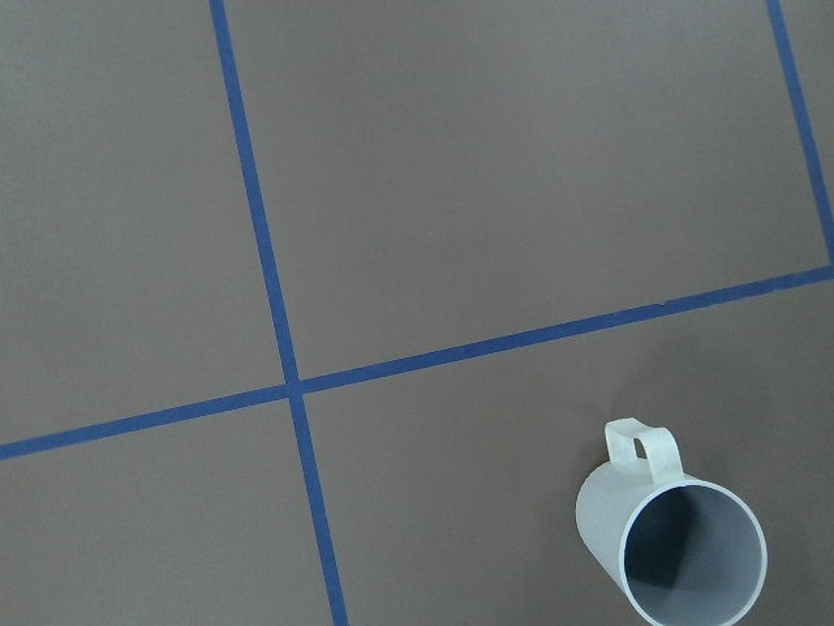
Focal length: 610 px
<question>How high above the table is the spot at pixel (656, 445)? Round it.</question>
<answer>It's 8 centimetres up.</answer>
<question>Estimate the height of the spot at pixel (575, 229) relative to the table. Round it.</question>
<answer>It's 0 centimetres up.</answer>
